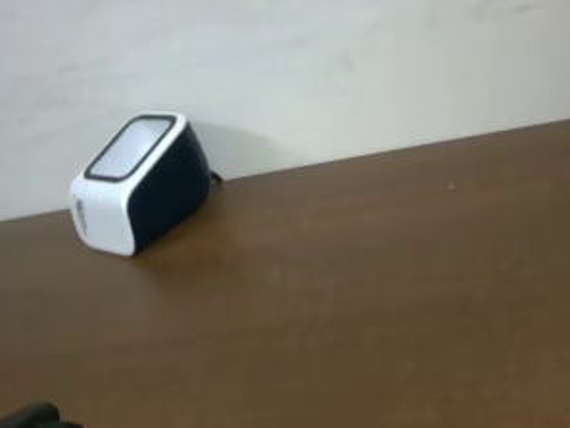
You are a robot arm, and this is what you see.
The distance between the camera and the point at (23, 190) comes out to 29 inches.
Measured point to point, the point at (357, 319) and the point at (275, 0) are 13 inches apart.
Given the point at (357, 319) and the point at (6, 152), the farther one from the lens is the point at (6, 152).
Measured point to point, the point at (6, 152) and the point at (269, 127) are 11 inches apart.
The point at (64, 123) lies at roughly 27 inches from the camera.
